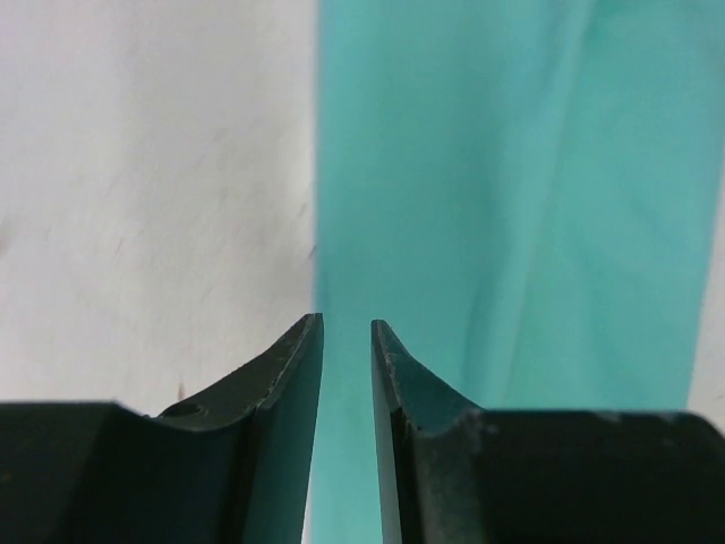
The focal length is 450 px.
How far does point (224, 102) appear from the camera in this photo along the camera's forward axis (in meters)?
0.224

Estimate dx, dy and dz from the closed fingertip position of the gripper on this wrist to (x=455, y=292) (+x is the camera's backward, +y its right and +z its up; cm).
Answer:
(-9.0, 5.6, 0.9)

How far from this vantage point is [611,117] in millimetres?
223

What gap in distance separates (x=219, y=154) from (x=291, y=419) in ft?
0.578

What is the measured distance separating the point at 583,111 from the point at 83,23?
0.834 ft

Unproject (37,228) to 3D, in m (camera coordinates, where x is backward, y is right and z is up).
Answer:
(-0.237, -0.173, 0.026)

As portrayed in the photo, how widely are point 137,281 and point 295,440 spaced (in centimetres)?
18.4

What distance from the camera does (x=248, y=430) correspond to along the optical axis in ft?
0.195

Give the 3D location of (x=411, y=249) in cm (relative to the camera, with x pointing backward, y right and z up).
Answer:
(-23.6, 2.7, 1.4)

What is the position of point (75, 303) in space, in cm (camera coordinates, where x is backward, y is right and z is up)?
(-24.4, -15.8, -1.4)

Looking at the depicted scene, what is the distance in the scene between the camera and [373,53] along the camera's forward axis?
0.720 ft

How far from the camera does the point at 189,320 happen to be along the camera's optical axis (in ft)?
0.805

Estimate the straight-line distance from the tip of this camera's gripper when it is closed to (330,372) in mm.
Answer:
107

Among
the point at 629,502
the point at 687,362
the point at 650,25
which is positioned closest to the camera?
the point at 629,502

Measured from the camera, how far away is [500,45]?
21.8 cm

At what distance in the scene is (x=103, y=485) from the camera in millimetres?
33

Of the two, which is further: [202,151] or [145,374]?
[145,374]

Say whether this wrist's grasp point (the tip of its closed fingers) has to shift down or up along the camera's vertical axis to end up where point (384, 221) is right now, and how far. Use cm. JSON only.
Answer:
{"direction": "up", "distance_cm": 4.6}

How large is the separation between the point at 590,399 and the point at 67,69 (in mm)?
329

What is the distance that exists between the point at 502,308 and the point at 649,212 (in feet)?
0.298

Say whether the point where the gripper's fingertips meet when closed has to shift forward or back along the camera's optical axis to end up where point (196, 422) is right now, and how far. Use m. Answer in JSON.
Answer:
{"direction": "back", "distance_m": 0.084}

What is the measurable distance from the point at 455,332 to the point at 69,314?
21.4 cm

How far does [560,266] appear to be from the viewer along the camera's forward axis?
0.777ft

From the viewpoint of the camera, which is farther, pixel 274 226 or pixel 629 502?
pixel 274 226

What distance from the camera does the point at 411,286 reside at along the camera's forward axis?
0.239m

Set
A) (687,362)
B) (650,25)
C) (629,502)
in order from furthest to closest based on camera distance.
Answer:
(687,362) > (650,25) > (629,502)
